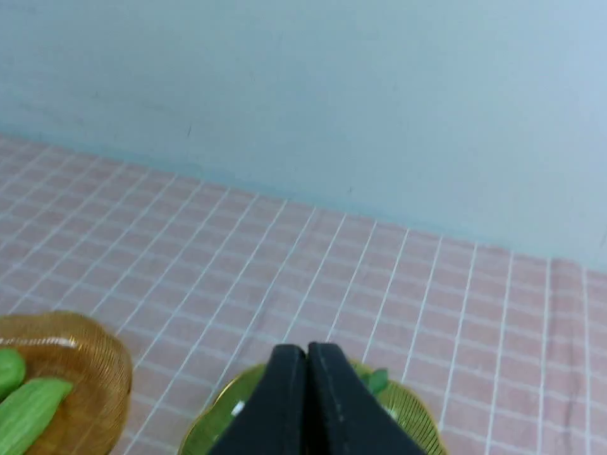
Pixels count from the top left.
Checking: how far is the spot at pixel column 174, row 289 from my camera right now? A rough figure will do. The spot at pixel column 174, row 289 sits about 650mm away.
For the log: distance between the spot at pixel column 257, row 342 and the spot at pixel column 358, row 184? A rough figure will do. I get 244mm.
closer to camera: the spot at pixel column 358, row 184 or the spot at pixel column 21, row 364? The nearer one is the spot at pixel column 21, row 364.
